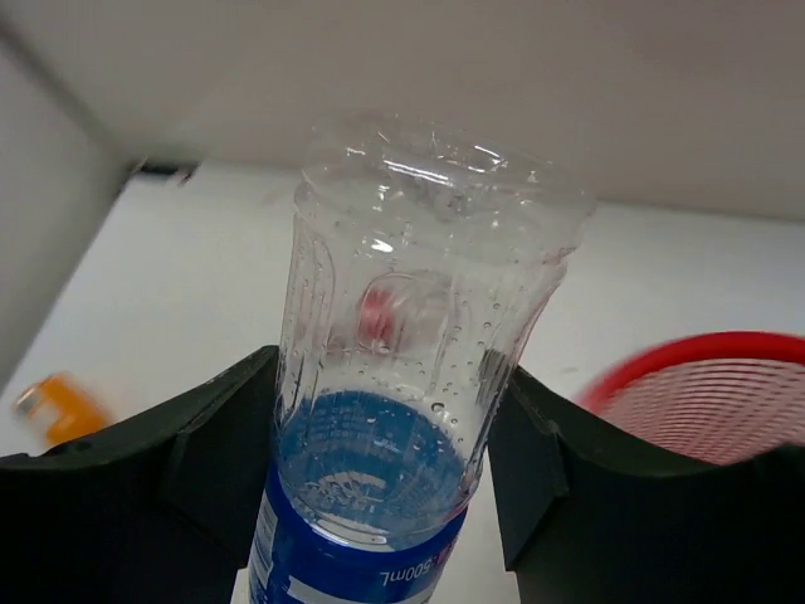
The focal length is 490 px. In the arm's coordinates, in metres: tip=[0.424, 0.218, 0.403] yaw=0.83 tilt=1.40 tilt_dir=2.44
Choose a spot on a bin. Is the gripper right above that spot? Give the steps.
Bin: at (722, 390)
Going straight down, the gripper lands at: (481, 517)
Offset right in the picture: about 0.184 m
Offset up in the picture: about 0.061 m
Picture right, in the arm's axes = (cos(yaw), sin(yaw)) = (cos(0.83), sin(0.83)) = (0.675, 0.738)
Picture up, in the arm's axes = (-sin(yaw), cos(yaw)) = (-0.738, 0.675)
Move = offset right * picture right + offset up * picture up = 0.184 * (0.675, 0.738) + 0.061 * (-0.738, 0.675) = (0.079, 0.177) m
Goal = tip + move = (0.424, 0.218) + (0.079, 0.177) = (0.503, 0.395) m
Distance to move = sqrt(0.079^2 + 0.177^2) = 0.194 m
Lined up (within 0.02 m)? 0.194 >= 0.02, so no
